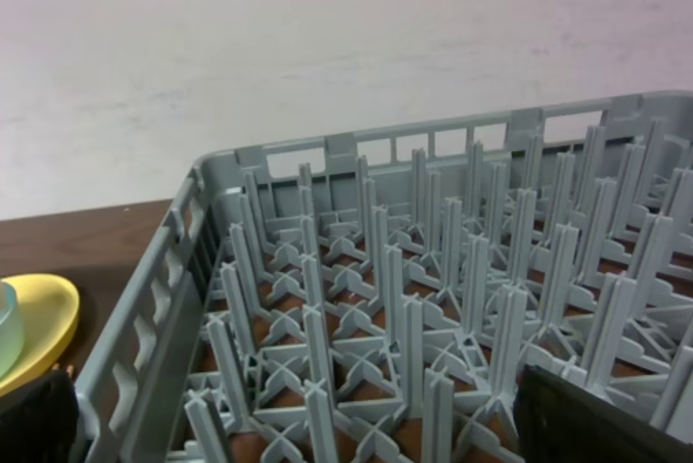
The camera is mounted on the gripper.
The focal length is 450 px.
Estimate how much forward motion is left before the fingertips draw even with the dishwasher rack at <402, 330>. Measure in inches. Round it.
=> 5 in
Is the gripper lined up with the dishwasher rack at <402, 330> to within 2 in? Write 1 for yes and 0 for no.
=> 0
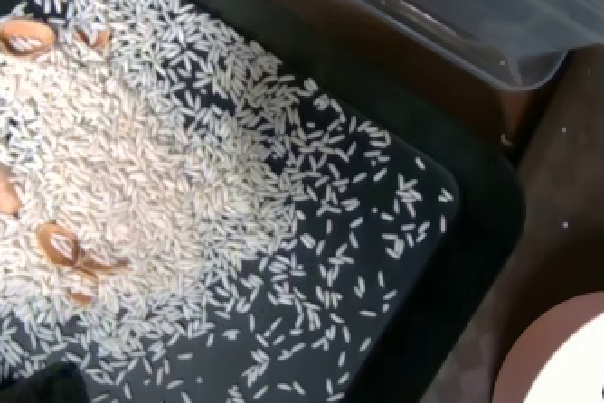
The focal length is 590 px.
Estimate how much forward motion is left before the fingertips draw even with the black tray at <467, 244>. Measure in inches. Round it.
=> 5 in
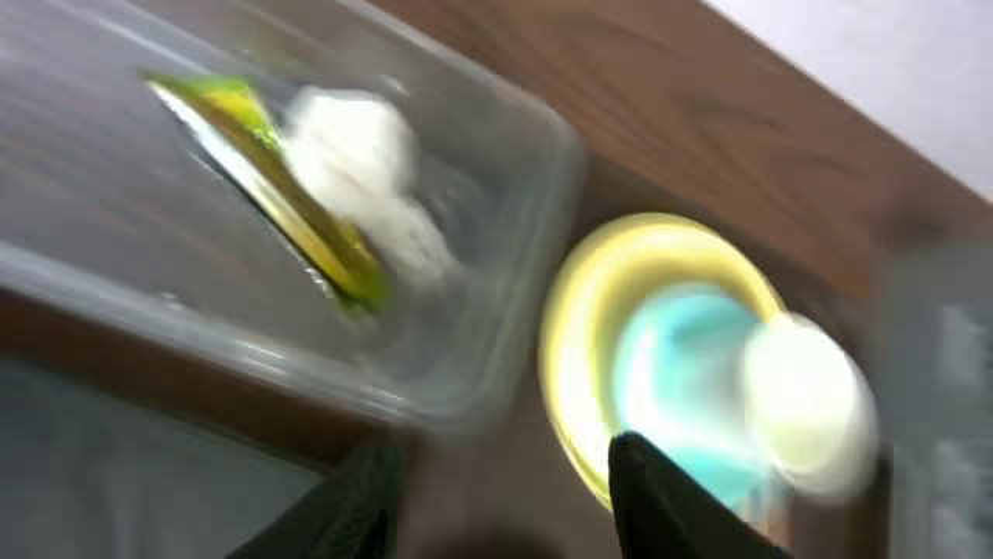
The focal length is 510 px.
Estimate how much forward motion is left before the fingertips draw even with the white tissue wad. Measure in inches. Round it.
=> 7 in
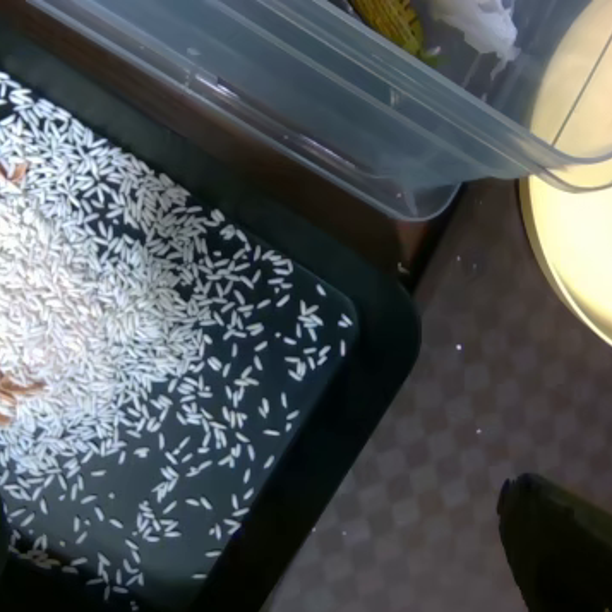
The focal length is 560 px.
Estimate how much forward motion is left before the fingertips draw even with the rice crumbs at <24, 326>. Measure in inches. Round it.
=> 5 in
